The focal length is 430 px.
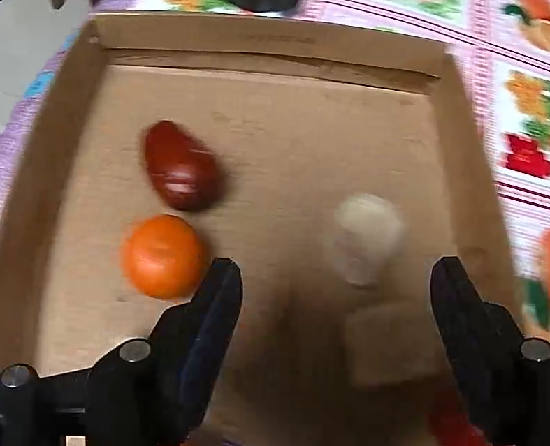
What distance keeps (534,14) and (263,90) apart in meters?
0.257

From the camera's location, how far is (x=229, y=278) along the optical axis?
114 mm

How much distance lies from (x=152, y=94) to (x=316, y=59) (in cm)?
9.2

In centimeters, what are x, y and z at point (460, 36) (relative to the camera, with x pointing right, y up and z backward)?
(13.2, 13.2, -26.7)

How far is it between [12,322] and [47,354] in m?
0.022

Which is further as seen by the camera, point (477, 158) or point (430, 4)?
point (430, 4)

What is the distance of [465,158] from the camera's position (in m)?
0.199

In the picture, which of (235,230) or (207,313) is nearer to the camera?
(207,313)

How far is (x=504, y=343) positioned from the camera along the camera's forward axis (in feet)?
0.257

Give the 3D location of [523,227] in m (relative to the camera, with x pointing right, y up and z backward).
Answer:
(0.134, -0.006, -0.208)

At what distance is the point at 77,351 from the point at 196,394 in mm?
110

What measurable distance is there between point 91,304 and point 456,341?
14.7 cm

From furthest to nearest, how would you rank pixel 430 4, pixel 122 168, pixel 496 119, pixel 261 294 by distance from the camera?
pixel 430 4 > pixel 496 119 > pixel 122 168 > pixel 261 294

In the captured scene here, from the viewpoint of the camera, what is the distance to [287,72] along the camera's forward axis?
231mm

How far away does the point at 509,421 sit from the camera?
0.215 ft

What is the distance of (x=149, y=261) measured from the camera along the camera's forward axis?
0.159 meters

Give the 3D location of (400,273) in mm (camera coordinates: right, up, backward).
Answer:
(57, -24, -191)

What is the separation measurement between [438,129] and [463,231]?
0.212 ft

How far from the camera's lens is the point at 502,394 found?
2.73 inches

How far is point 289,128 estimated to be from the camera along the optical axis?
219mm

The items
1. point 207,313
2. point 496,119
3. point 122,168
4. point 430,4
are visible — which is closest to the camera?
point 207,313

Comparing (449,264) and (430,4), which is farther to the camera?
(430,4)

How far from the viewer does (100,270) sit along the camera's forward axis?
182 mm
